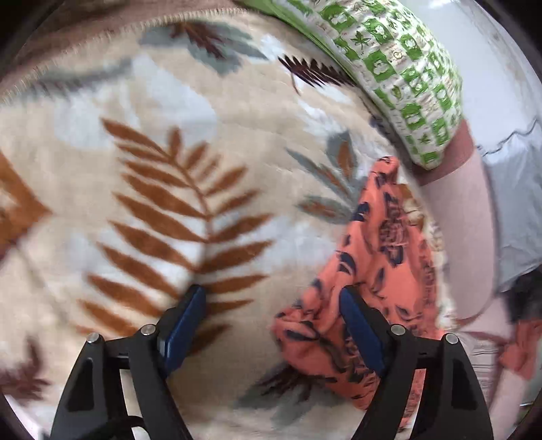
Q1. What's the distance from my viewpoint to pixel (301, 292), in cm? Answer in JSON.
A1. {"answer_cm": 15.3}

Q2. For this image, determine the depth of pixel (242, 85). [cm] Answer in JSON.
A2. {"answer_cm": 15.2}

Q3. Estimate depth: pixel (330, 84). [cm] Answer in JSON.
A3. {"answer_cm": 22.6}

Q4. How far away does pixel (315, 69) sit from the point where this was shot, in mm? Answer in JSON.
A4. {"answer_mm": 219}

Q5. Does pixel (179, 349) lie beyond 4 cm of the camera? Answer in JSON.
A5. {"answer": true}

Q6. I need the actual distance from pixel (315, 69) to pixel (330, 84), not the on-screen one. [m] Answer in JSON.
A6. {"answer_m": 0.031}

